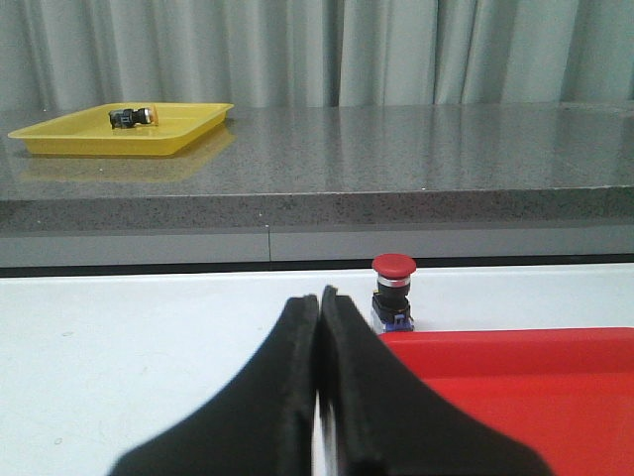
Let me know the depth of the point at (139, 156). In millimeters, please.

About 705 millimeters

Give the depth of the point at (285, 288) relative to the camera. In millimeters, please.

About 536 millimeters

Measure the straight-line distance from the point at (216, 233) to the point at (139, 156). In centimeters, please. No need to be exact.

About 23 centimeters

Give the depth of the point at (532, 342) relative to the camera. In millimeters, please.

About 392 millimeters

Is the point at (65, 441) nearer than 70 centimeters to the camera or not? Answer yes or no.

Yes

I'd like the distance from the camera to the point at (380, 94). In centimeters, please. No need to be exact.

About 112 centimeters

